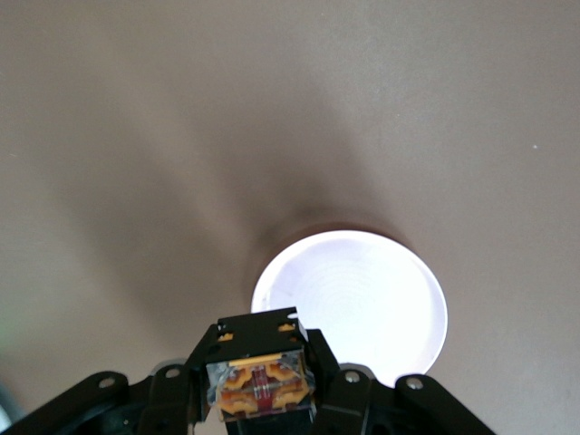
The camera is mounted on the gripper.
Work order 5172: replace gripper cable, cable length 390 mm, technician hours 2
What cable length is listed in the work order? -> 390 mm
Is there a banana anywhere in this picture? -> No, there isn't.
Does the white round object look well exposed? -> No, it's overexposed.
Tell me which of the point at <261, 366> and the plate at <372, 303> is more distant from the lens. -> That's the plate.
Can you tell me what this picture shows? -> A bright white round object sits on a plain greyish-beige surface, partly hidden by a black gripper with a clear section showing orange parts inside.
